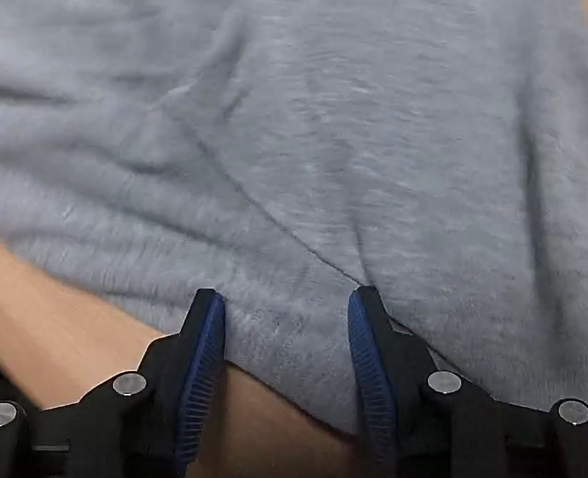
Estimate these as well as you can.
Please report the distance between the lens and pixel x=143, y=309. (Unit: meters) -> 0.114
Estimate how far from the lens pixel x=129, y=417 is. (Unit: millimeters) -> 70
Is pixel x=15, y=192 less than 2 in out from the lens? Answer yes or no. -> no
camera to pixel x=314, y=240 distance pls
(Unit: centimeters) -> 11.5
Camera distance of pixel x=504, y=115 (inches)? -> 4.6
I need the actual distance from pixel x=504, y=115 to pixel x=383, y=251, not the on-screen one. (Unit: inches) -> 2.2
